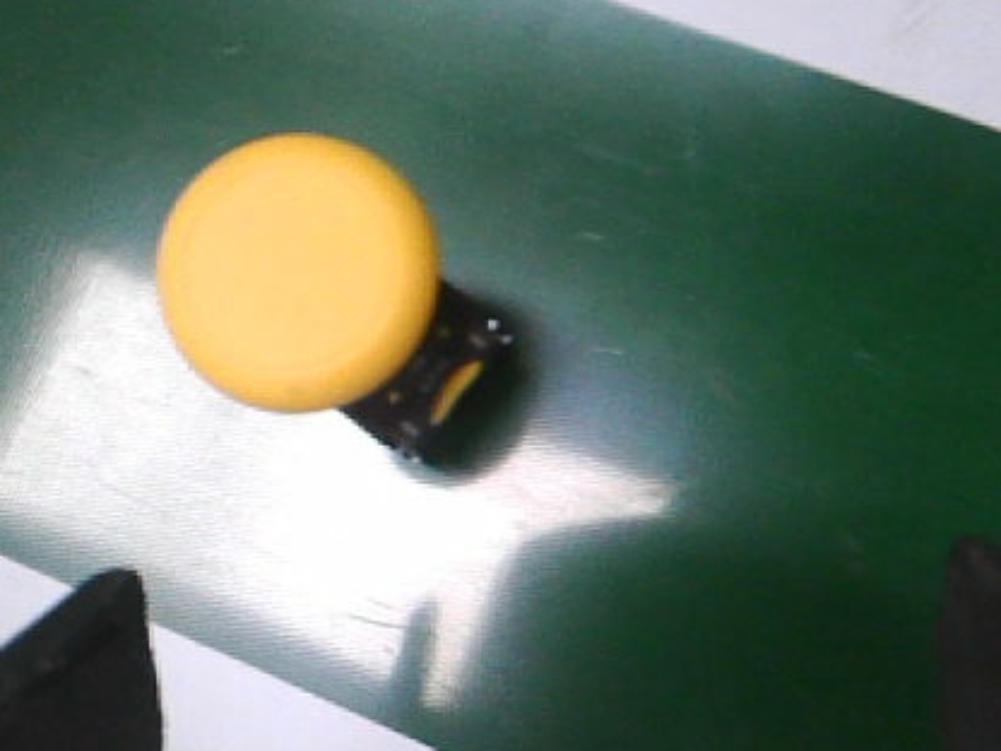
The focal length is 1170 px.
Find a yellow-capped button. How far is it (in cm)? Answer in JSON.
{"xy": [297, 261], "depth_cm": 14.8}
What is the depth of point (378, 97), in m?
0.241
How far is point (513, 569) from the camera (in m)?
0.222
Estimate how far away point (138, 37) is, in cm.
24.7
